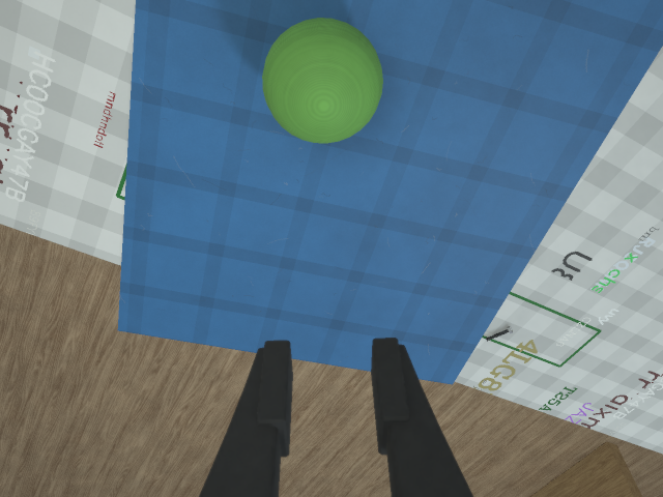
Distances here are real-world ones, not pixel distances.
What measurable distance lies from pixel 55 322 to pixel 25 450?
0.538m

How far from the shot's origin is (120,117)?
29.6cm

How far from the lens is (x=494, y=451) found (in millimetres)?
1566

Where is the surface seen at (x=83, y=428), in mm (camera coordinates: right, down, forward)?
(-657, 476, 1446)

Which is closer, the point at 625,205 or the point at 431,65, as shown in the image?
the point at 431,65

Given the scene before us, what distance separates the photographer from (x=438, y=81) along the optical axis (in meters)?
0.288

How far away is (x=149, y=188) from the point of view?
1.059 feet

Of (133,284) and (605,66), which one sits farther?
(133,284)

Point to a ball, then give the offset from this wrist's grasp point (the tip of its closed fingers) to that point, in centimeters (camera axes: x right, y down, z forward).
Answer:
(322, 80), offset (-0.4, -9.5, 11.2)

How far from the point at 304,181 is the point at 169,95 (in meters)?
0.088

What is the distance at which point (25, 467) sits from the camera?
1549mm

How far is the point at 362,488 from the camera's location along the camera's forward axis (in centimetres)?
166.5

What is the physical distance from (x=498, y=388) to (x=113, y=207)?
0.323 m

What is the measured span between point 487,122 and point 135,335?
3.657 feet

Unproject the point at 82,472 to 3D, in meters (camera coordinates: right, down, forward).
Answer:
(-0.717, 0.646, 1.573)

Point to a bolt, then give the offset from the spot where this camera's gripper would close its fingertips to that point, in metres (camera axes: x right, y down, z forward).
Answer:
[499,333], offset (0.124, 0.039, 0.283)

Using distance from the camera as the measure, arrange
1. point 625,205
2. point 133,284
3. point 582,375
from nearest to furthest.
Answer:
point 625,205 < point 133,284 < point 582,375

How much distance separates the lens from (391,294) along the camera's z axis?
1.243 feet

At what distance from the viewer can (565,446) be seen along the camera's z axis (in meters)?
1.560
